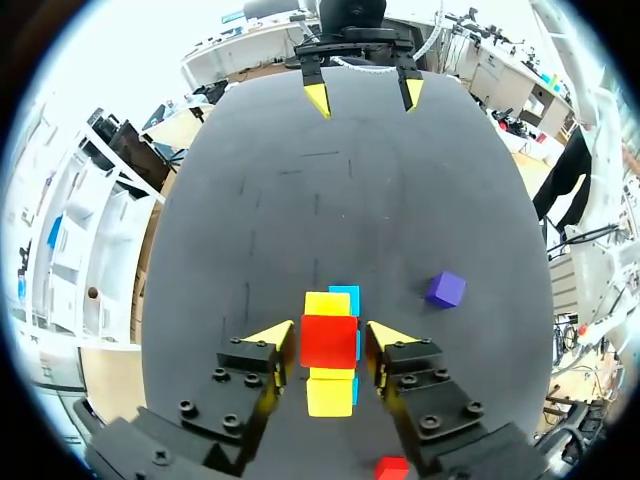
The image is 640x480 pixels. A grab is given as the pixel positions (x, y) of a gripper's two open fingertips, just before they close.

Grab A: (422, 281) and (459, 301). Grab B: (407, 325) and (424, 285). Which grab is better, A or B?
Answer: A

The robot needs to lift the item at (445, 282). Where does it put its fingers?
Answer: [[416, 313], [463, 272]]

